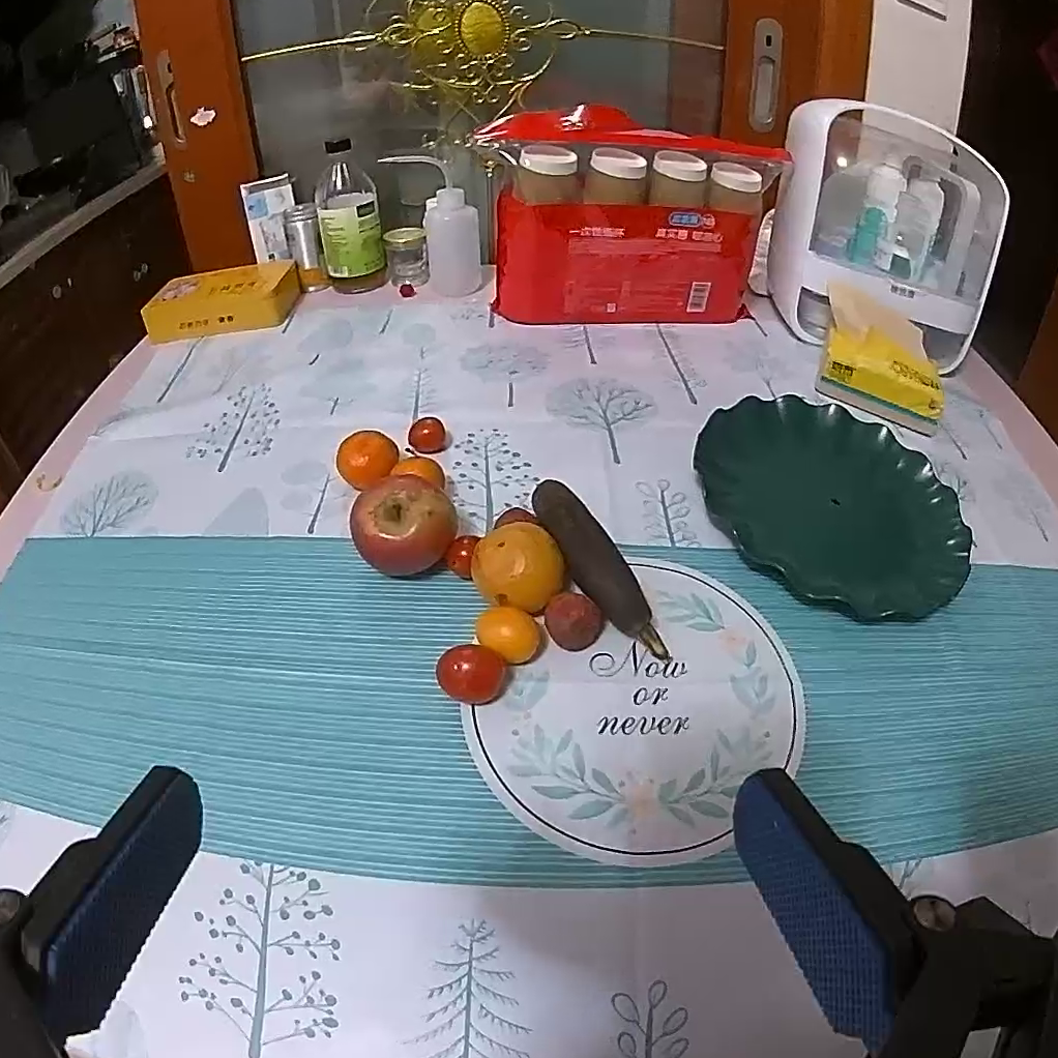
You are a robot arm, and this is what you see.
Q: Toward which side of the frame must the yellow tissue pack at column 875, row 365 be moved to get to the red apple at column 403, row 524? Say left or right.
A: left
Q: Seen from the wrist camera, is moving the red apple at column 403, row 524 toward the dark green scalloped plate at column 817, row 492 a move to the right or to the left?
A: right
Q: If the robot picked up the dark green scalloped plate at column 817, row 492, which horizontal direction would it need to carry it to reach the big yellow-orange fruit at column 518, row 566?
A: left
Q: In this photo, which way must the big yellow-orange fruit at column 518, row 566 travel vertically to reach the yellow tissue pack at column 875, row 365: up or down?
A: up
